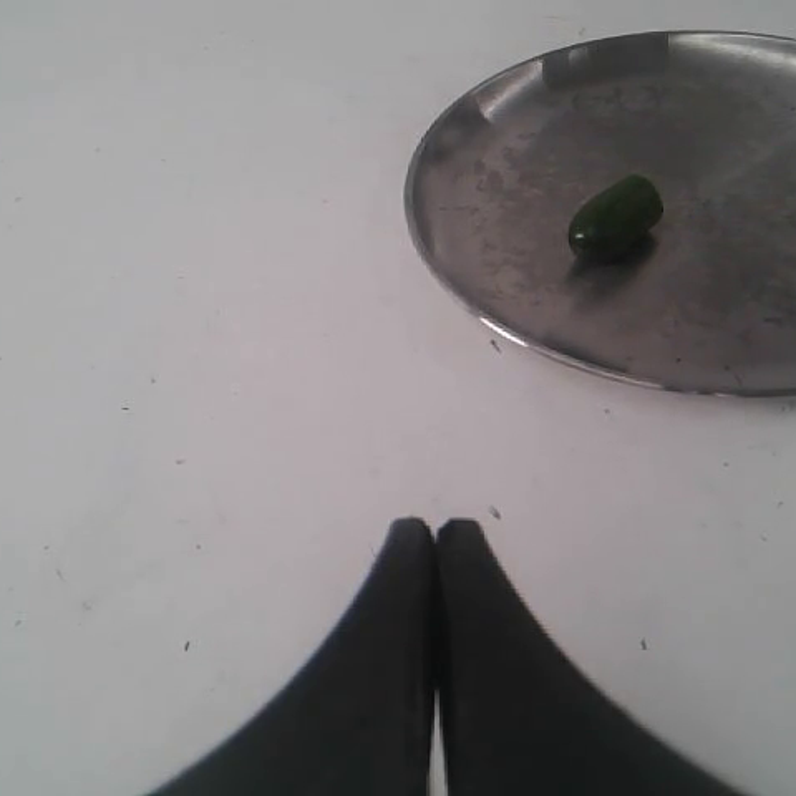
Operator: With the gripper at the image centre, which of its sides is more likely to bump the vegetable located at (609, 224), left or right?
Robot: right
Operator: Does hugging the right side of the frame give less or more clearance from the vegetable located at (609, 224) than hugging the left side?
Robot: less
